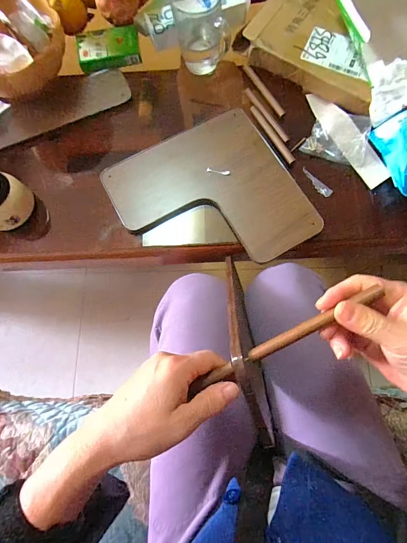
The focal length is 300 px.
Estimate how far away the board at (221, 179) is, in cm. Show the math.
Endpoints: (125, 229), (276, 154)
Physical span: about 26.0 cm
Span in the image = sqrt((276 - 125)^2 + (229 - 154)^2) = 169 px
Depth = focal length * physical span / span in the image = 300 * 26.0 / 169 = 46.2 cm
